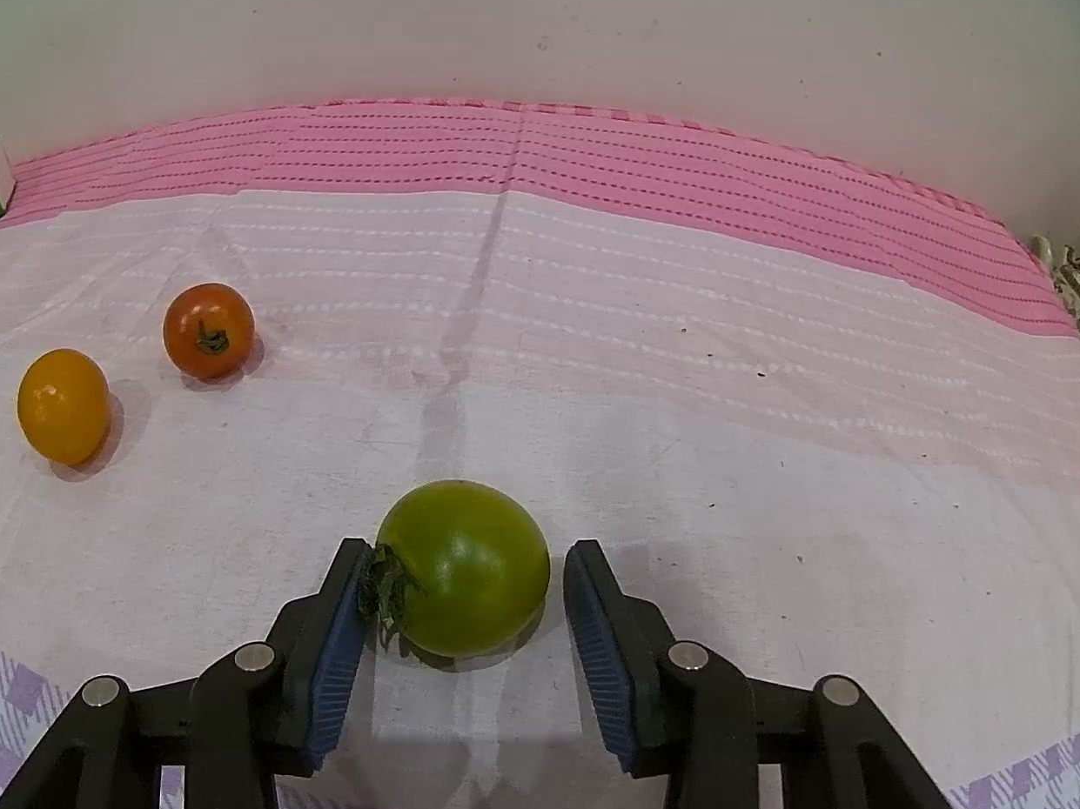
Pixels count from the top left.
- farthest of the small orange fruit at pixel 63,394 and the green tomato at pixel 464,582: small orange fruit
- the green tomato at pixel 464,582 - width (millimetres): 34
